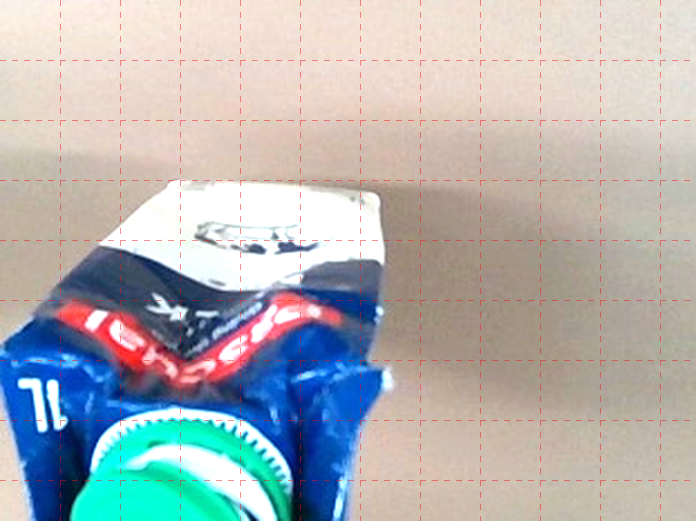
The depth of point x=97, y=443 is 14.0 centimetres.
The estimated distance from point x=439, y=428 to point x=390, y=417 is 2.7 centimetres.
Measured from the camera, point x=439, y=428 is 46.8 centimetres away.
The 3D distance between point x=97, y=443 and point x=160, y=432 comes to 1.3 centimetres.
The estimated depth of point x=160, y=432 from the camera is 13.6 centimetres.
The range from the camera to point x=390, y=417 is 46.4 centimetres.
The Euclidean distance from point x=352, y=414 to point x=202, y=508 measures 2.9 centimetres.
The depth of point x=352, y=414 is 14.3 centimetres.
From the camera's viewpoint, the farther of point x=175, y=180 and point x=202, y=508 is point x=175, y=180.
